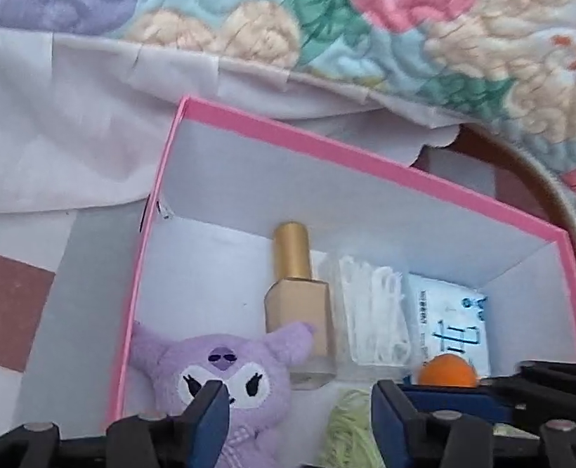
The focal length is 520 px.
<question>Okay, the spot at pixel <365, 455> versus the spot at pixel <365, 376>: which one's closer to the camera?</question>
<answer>spot at pixel <365, 455></answer>
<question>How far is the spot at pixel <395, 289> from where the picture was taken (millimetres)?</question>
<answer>364</answer>
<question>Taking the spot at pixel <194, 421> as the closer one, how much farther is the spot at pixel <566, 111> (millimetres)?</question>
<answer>177</answer>
